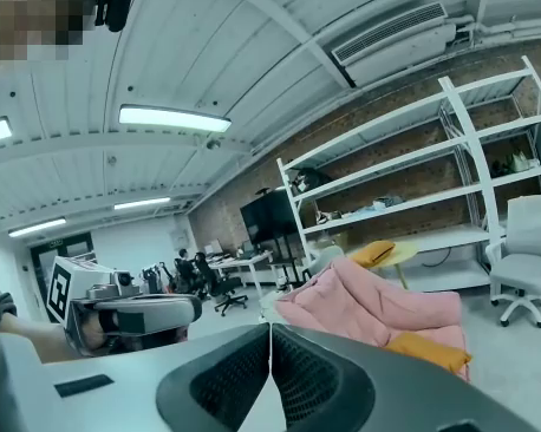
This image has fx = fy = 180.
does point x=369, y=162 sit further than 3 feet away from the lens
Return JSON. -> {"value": true}
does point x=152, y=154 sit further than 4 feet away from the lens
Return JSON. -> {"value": true}
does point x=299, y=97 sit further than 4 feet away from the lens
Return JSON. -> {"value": true}
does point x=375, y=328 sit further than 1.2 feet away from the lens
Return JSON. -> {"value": true}
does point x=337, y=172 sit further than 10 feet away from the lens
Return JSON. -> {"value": false}
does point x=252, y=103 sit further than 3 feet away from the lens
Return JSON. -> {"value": true}
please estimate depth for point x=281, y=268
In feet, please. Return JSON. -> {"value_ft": 10.6}
